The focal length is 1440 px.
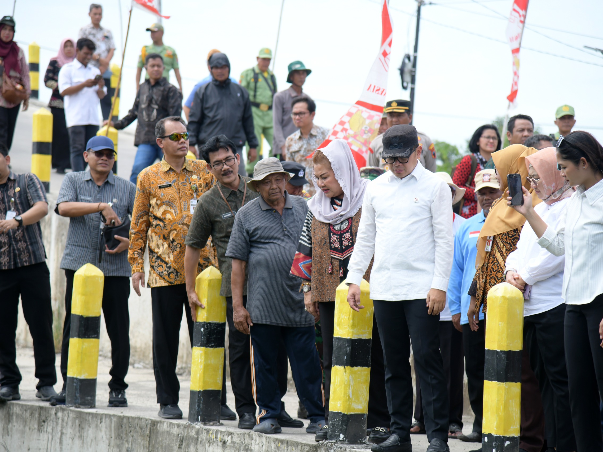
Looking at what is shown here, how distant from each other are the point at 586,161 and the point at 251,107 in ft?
39.7

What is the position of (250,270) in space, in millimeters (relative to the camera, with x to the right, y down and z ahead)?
(-348, 302, 9852)

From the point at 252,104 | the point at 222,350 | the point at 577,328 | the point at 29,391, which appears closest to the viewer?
the point at 577,328

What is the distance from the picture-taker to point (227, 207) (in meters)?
10.6

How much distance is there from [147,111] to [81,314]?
7192 millimetres

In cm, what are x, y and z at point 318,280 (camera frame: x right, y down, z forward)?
(11, 34, 909)

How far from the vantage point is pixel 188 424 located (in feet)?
33.2

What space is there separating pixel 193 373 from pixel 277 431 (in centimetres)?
100

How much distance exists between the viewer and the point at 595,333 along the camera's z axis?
703cm

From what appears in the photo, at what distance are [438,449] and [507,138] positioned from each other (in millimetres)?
6689

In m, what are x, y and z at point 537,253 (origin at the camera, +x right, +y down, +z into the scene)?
(1.32, 0.15, 8.05)

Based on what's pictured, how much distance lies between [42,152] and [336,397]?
11931 mm

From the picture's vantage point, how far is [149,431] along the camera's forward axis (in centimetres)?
1050

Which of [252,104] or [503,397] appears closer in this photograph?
[503,397]

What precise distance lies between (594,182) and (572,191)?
1233 mm

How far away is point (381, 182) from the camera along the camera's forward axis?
8.56 meters

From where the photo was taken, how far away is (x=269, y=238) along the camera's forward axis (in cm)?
987

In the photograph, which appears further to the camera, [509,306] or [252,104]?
[252,104]

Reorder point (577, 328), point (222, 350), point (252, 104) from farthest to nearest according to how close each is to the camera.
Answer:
point (252, 104) → point (222, 350) → point (577, 328)

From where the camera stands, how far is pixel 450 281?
35.1 ft

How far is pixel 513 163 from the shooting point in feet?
28.2

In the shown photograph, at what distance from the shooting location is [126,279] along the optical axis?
12.3 m

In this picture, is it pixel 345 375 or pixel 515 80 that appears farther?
pixel 515 80
